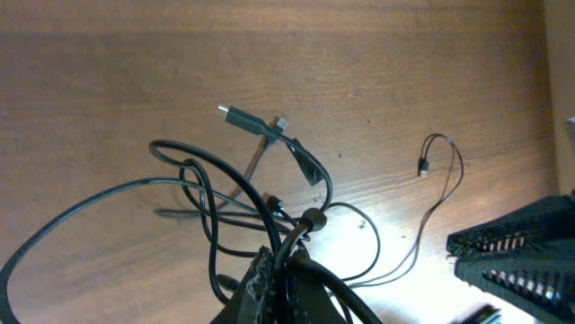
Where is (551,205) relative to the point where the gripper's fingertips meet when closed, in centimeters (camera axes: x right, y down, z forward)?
(17.5, -0.5, 9.6)

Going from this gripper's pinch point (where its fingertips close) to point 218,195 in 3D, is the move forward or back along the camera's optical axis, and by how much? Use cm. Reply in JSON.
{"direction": "forward", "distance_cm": 27.6}

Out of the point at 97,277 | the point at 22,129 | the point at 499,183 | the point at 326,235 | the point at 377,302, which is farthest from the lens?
the point at 499,183

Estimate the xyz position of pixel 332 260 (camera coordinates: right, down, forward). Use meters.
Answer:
(0.069, 0.152, 0.453)

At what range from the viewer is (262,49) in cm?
40.1

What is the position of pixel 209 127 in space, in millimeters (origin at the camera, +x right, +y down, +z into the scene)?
(-99, -44, 369)

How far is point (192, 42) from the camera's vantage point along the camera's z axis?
359 millimetres

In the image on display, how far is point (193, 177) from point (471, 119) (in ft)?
1.865

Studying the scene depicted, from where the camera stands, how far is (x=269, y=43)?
1.330 feet

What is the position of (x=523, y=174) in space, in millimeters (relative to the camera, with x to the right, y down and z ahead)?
(569, 28, 699)

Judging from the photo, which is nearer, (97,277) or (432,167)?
(97,277)

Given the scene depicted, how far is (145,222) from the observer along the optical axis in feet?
1.103

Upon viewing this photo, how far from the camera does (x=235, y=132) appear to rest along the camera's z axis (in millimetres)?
384

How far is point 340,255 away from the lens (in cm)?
45.9

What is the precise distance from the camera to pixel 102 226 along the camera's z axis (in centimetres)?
31.8

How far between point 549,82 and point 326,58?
27.21 inches

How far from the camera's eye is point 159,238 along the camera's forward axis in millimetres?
343

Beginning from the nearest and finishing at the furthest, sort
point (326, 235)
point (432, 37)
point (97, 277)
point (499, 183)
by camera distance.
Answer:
point (97, 277)
point (326, 235)
point (432, 37)
point (499, 183)

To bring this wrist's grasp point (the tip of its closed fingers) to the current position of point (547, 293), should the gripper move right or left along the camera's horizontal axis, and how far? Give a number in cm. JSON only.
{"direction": "right", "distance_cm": 15.7}

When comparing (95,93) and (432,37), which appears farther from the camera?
(432,37)

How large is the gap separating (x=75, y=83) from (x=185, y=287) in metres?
0.262

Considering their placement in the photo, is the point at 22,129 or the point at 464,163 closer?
the point at 22,129

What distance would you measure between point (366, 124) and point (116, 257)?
1.295 feet

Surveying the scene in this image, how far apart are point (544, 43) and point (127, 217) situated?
1.003 meters

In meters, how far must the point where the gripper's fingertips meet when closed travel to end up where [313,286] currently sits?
0.027

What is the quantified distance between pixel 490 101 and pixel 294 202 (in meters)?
0.525

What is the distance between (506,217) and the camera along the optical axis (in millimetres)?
200
